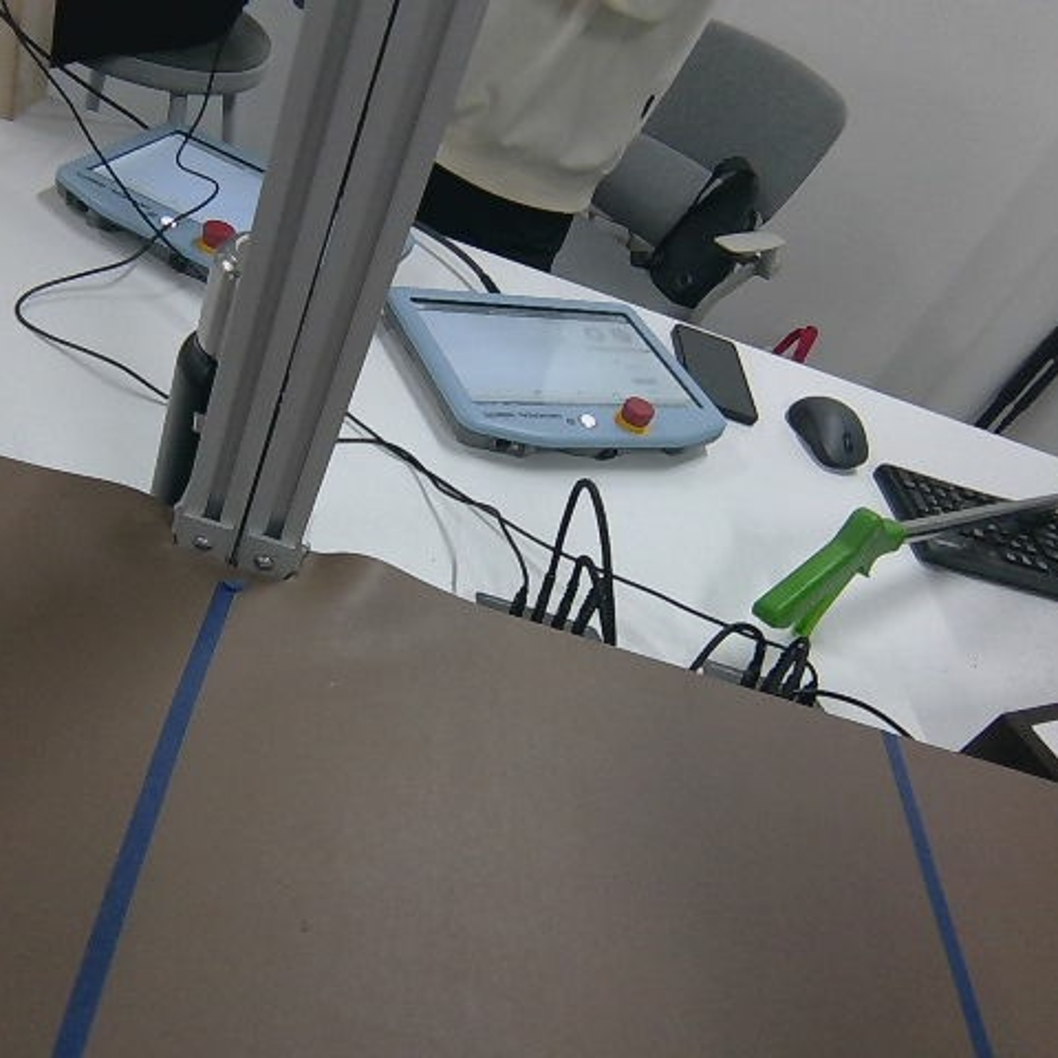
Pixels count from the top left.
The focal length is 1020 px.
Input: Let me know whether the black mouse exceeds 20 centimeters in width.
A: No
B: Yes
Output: A
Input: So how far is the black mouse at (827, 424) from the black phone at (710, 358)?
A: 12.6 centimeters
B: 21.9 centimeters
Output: A
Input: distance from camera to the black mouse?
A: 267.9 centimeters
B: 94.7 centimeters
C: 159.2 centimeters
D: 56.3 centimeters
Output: B
